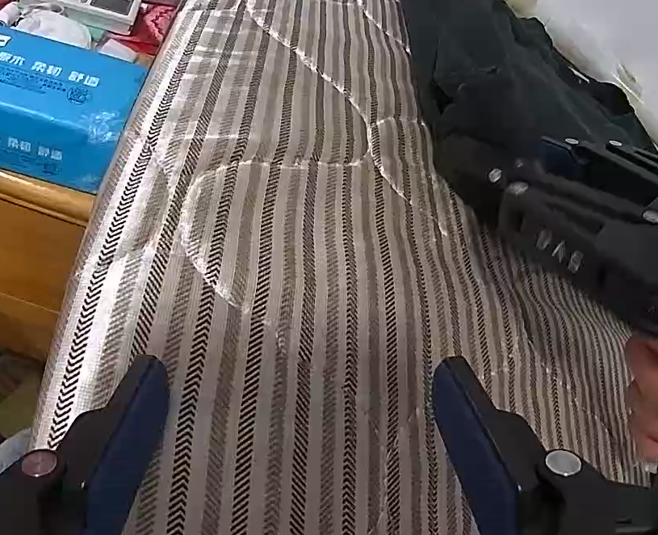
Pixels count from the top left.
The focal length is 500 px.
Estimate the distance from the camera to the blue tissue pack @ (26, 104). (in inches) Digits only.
10.7
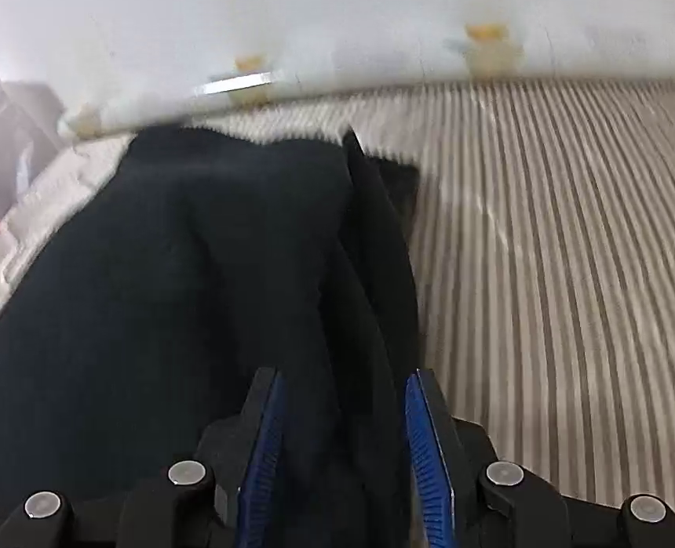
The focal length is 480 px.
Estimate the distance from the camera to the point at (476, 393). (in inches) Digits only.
8.6
